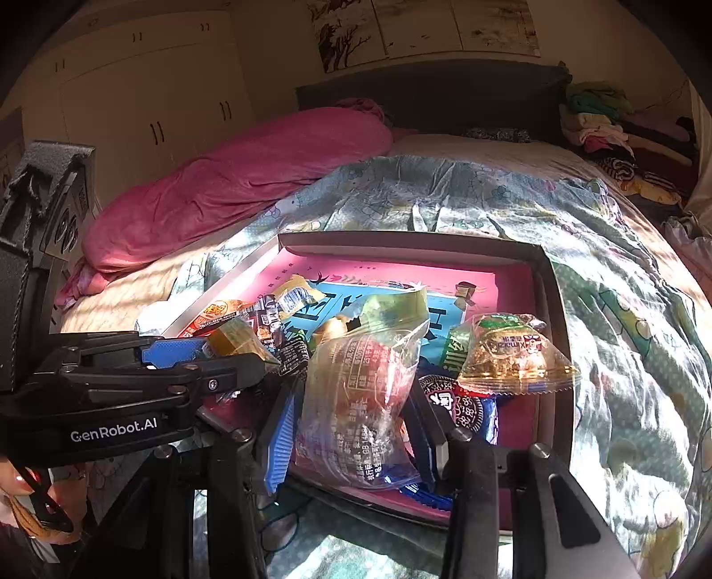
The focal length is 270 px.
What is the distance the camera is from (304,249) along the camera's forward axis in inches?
12.69

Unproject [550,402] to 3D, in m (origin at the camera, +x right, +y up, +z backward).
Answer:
(0.109, -0.050, -0.116)

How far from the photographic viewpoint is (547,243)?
26.3cm

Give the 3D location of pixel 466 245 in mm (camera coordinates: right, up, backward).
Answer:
(105, 61, -233)

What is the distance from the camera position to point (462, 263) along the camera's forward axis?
241 millimetres

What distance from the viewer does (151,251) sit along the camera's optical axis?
1.686ft

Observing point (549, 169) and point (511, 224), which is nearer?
point (511, 224)

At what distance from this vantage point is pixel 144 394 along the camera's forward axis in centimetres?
7.7

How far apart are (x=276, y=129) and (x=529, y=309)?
0.825 m

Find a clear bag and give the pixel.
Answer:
(356, 401)

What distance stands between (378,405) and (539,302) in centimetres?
16.6

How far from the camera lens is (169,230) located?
20.69 inches

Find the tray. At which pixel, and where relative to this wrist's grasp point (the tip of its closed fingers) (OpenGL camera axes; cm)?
[552,311], offset (13.7, 3.6, -2.3)

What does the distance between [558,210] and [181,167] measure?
0.901 m

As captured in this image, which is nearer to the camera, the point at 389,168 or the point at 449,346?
the point at 449,346

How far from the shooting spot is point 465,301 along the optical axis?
20.5cm

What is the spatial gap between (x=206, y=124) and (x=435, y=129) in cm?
202.7

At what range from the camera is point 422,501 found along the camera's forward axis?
95 millimetres

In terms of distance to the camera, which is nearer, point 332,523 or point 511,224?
point 332,523
